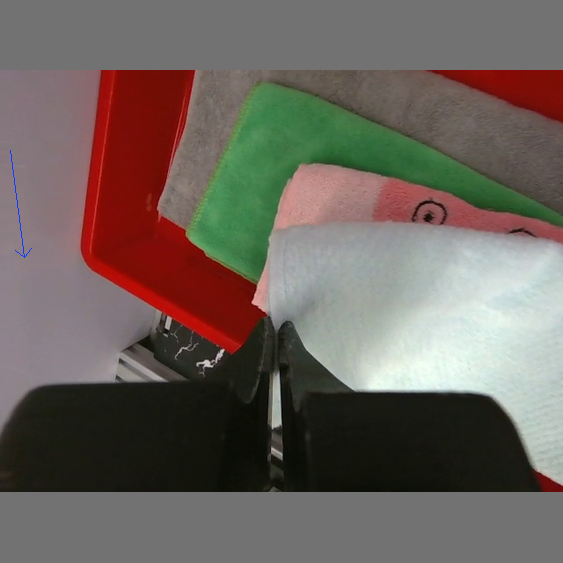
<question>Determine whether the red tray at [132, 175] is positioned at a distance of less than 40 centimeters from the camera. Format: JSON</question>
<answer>{"answer": true}</answer>
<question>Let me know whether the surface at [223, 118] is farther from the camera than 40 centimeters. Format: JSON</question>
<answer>{"answer": false}</answer>
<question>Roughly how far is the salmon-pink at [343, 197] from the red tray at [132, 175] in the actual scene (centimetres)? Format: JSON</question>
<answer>{"answer_cm": 19.2}</answer>
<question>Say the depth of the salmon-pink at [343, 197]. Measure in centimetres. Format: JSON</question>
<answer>{"answer_cm": 22.1}</answer>
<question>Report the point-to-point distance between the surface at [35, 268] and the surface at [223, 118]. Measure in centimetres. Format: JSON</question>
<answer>{"answer_cm": 20.1}</answer>
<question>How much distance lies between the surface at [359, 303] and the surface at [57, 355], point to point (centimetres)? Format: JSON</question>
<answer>{"answer_cm": 33.8}</answer>
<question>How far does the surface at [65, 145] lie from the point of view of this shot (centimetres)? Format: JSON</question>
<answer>{"answer_cm": 25.6}</answer>
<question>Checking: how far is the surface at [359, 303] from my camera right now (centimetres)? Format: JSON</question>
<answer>{"answer_cm": 16.2}</answer>
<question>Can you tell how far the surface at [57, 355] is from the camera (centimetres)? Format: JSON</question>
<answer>{"answer_cm": 35.3}</answer>
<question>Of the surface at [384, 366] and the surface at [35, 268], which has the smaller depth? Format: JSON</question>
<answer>{"answer": "surface at [384, 366]"}</answer>
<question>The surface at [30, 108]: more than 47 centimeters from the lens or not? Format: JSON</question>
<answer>{"answer": false}</answer>
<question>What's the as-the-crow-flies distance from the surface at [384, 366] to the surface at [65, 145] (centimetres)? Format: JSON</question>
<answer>{"answer_cm": 27.4}</answer>
